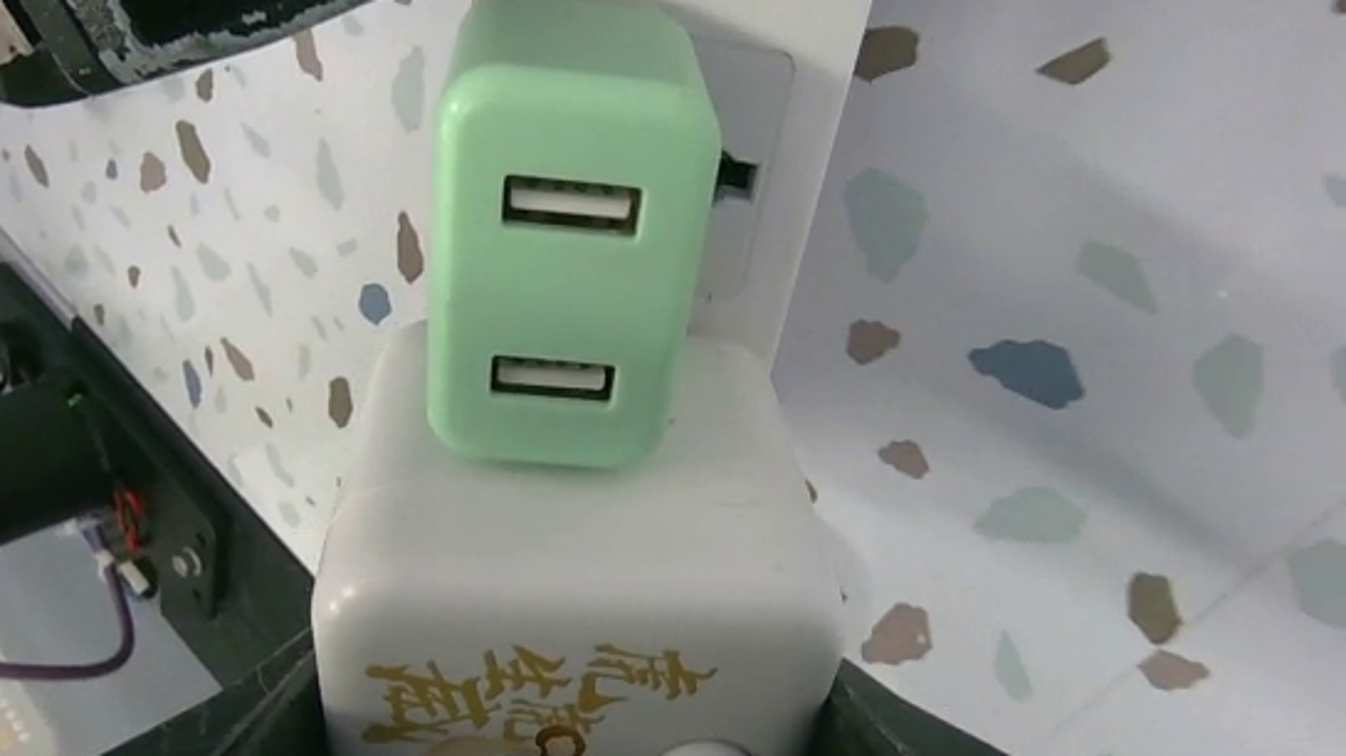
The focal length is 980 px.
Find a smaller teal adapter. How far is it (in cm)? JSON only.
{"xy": [574, 129], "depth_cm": 8.9}
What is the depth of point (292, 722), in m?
0.106
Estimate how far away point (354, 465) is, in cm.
11.8
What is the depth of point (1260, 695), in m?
0.166
